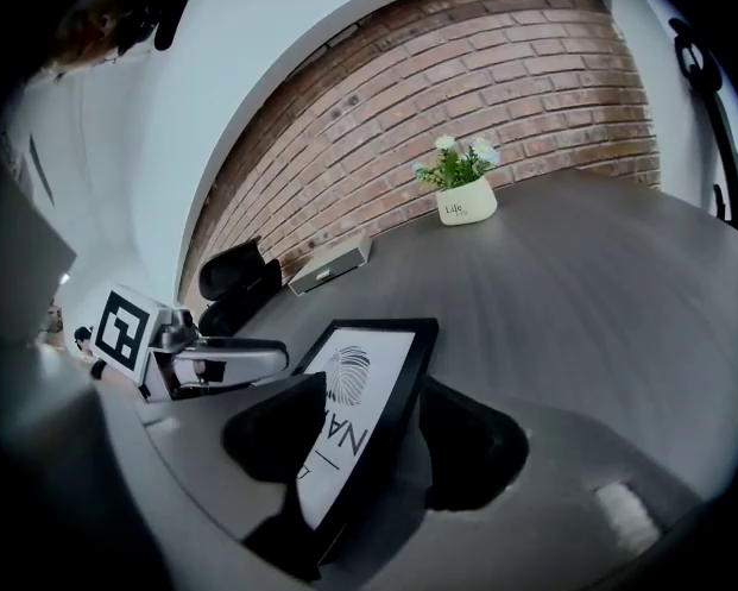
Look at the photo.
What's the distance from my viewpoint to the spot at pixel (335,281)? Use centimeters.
44.2
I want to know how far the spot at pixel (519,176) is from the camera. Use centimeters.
36.9
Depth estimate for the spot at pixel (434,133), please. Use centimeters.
38.6
